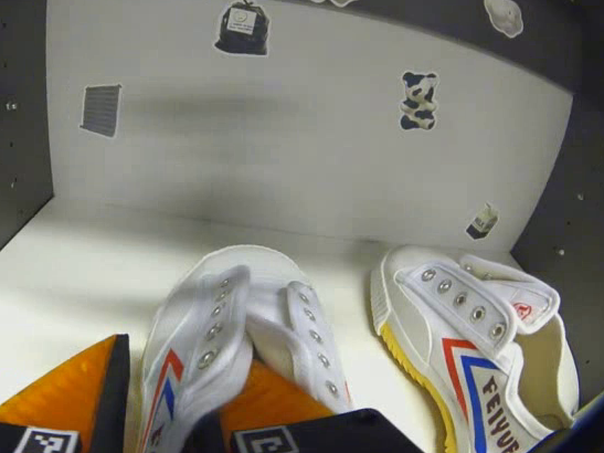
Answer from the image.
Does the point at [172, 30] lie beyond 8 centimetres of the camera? yes
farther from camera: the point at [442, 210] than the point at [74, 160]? yes
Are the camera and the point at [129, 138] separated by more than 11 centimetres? yes
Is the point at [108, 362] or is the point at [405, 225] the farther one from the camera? the point at [405, 225]
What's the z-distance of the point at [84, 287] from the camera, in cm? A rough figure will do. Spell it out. nineteen centimetres
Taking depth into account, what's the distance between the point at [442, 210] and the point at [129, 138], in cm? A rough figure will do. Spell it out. thirty centimetres
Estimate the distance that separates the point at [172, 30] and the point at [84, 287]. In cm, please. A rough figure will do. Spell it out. twenty-one centimetres
